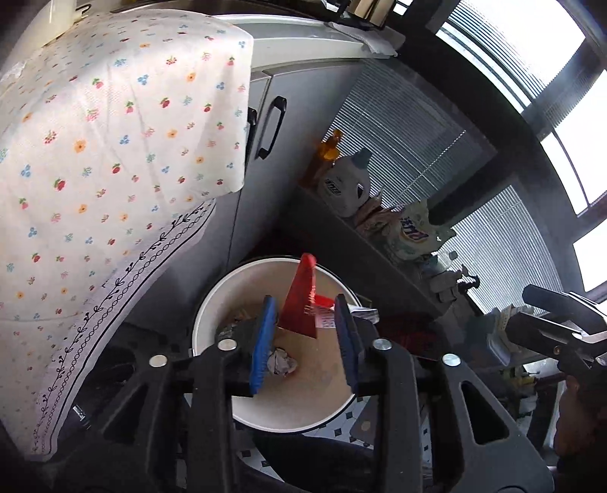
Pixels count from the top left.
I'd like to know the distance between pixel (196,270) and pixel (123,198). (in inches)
That's roughly 16.3 inches.
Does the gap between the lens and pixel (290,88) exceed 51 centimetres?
No.
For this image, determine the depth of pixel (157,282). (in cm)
The depth is 35.9 centimetres.
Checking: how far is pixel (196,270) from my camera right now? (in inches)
Estimated at 20.5 inches.
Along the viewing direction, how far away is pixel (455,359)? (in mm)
Estimated at 61 millimetres.
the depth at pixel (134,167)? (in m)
Close to 0.132 metres.
